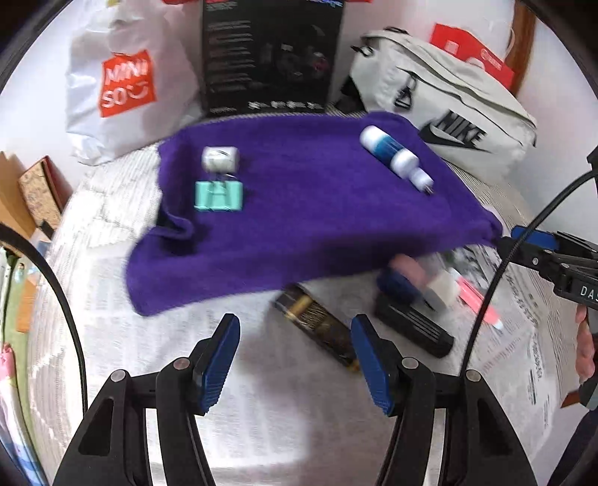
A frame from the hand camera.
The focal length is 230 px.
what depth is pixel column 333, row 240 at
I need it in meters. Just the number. 0.152
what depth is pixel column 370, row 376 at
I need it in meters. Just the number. 0.080
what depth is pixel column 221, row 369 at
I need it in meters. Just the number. 0.082
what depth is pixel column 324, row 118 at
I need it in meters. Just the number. 0.263
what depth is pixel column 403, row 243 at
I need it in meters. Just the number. 0.167
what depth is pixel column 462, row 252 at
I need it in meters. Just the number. 0.207
